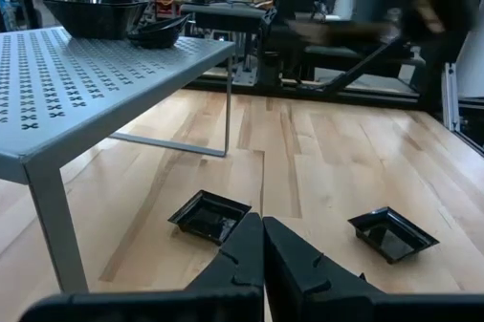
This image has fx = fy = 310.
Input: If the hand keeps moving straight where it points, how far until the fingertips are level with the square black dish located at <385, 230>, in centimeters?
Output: 18.7 centimeters.
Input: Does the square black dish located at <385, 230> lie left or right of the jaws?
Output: Right.
